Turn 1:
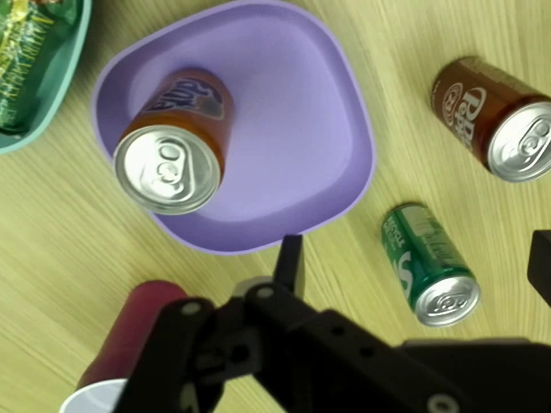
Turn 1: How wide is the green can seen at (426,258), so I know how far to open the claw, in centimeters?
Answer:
approx. 5.3 centimeters
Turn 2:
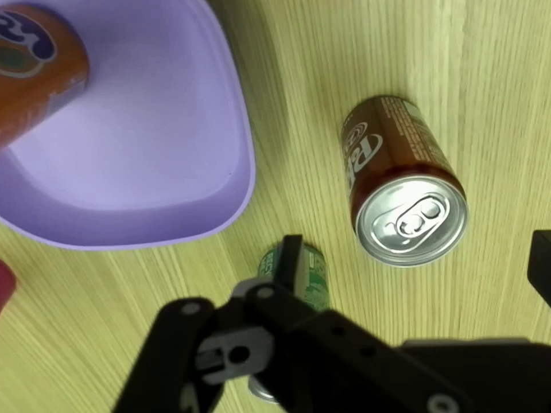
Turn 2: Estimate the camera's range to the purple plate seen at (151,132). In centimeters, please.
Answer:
approx. 27.6 centimeters
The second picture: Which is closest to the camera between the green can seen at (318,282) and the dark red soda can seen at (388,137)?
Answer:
the dark red soda can
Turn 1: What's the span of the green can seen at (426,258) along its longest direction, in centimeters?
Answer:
approx. 11.2 centimeters
